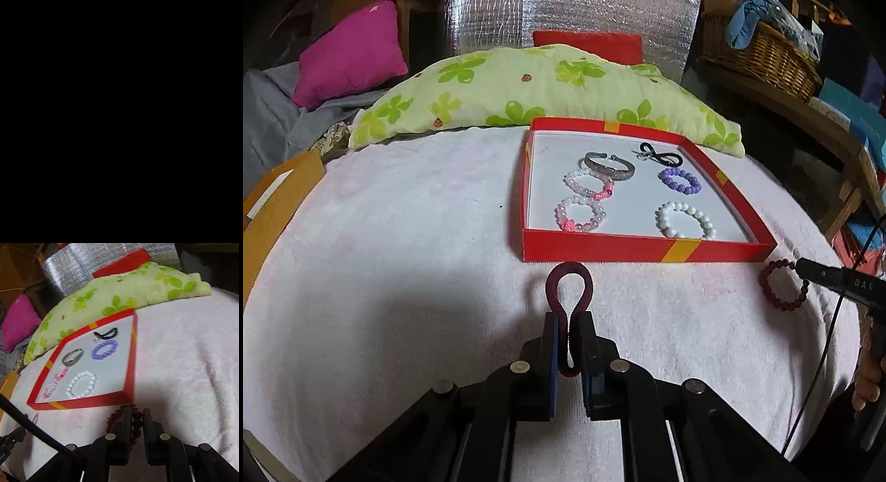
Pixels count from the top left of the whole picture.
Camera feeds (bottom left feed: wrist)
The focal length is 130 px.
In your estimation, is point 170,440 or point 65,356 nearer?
point 170,440

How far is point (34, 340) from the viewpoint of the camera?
1.886 feet

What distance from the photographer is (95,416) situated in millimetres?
179

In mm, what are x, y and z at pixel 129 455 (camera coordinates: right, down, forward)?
(9, 104, 120)

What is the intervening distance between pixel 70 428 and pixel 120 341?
7.84 inches

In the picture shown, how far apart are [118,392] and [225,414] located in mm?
132

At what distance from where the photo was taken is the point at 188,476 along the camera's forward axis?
0.04 m

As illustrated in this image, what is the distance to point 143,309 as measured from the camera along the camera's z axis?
392 millimetres

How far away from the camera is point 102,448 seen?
64mm

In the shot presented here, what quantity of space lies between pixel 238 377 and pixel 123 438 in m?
0.17

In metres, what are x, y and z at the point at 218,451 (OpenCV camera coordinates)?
(0.097, 0.087, 0.080)

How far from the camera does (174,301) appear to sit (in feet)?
1.20

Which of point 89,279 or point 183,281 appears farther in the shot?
point 89,279

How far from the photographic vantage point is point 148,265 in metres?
0.54

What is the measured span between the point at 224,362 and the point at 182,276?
344 millimetres

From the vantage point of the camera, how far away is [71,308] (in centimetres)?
46.3

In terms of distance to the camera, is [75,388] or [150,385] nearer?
[150,385]

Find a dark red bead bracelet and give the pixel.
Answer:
(135, 420)
